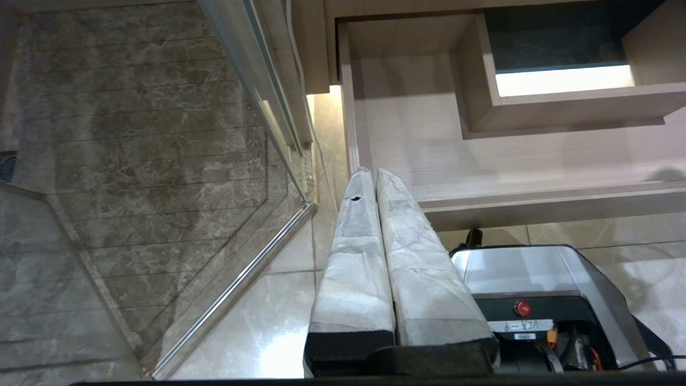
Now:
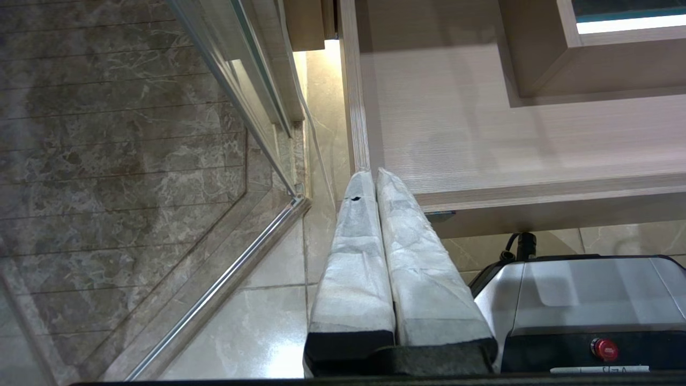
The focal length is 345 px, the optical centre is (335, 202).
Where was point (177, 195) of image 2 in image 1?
[212, 201]
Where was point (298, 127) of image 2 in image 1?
[307, 148]
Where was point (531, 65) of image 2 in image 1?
[476, 112]
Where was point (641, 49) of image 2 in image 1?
[544, 106]
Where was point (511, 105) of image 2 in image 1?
[464, 138]
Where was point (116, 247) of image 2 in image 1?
[166, 242]
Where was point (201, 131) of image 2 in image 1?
[231, 150]
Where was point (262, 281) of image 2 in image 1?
[281, 267]
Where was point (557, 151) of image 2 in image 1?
[496, 171]
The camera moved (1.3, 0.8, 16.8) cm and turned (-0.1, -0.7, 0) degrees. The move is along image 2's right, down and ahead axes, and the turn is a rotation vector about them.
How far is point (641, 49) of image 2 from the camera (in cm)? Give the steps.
Match in image 1: (544, 106)
Lens distortion: too large to triangulate
Depth: about 33.8 cm
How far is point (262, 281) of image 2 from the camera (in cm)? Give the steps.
Match in image 1: (281, 267)
Lens distortion: small
Corrected for the turn = (281, 267) rotated by (0.1, 0.7, 0) degrees = (285, 266)
Shift in x = 285 - 262 = 23 px
Pixels from centre = 285 - 335 = -50 px
Depth = (focal length * move right - pixels from centre * move ahead) / shift = (345 * 1.3 - (-50) * 16.8) / 23 = (448.5 - (-840)) / 23 = 1288.5 / 23 = 56.0 cm
